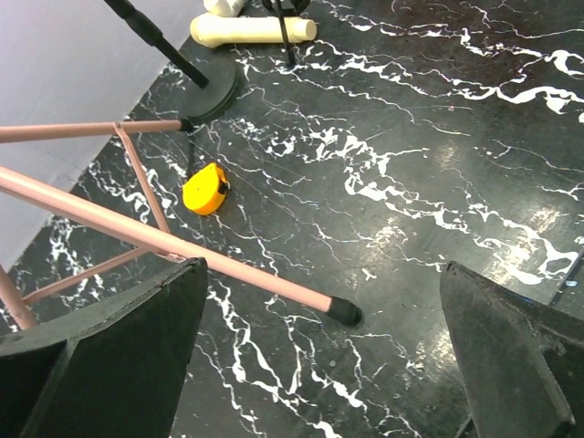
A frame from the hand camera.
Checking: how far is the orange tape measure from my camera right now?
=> 485 mm
